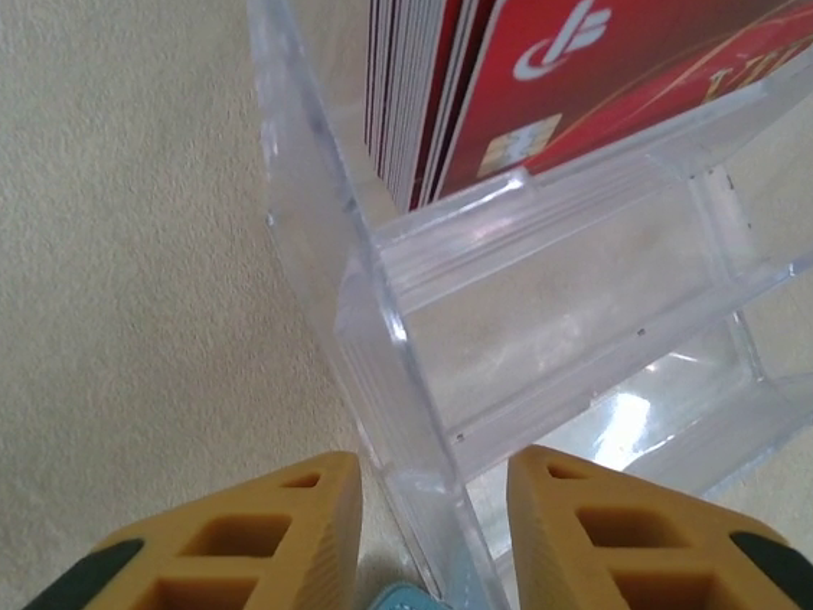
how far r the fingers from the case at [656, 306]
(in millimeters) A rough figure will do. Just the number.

84

